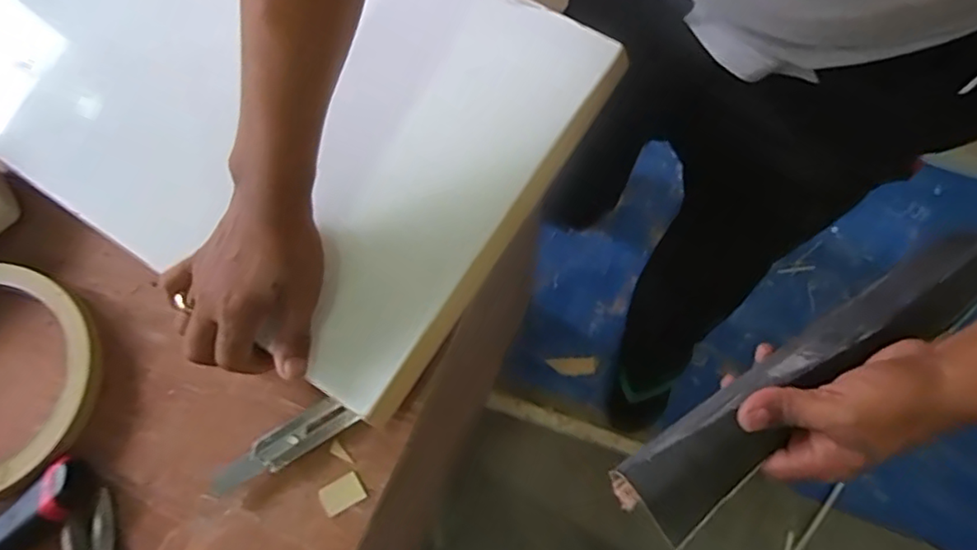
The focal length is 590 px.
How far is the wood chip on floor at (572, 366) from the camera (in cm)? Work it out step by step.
Endpoints: (546, 363), (598, 361)
Actual size ≈ 10.8 cm
Apparent size = √((598 - 546)² + (363 - 361)²) = 52 px
Depth = focal length · actual size / apparent size = 590 · 10.8 / 52 = 122.5 cm
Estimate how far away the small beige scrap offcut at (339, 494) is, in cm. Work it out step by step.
Endpoints: (321, 506), (361, 483)
Actual size ≈ 3.5 cm
Apparent size = √((361 - 321)² + (506 - 483)²) = 46 px
Depth = focal length · actual size / apparent size = 590 · 3.5 / 46 = 44.9 cm
